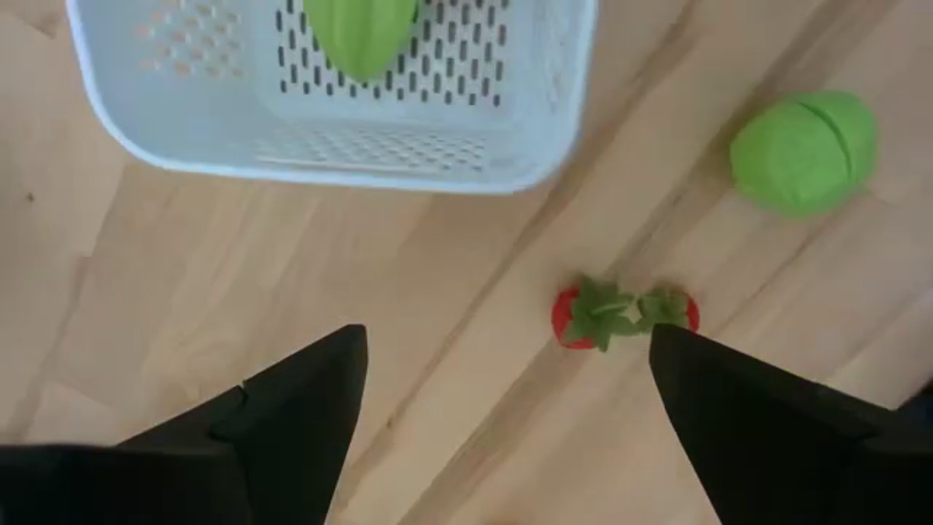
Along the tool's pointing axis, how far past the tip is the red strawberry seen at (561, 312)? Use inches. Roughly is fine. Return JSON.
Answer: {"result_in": 4}
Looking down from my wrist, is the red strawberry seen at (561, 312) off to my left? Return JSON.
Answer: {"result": false}
